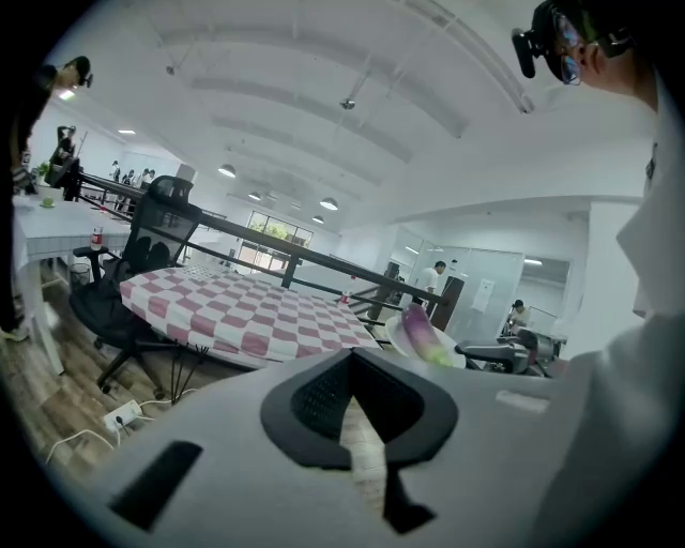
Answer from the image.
Input: Depth of the eggplant at (421, 328) from the viewer?
Output: 23 cm.
Input: the depth at the checked table at (225, 304)?
Output: 56 cm.
Input: In this picture, how far from the camera is pixel (400, 193)?
Output: 337 cm.
Input: Is pixel (453, 187) at less than 400 cm from the camera? Write 1 for yes and 0 for no.
Output: 1
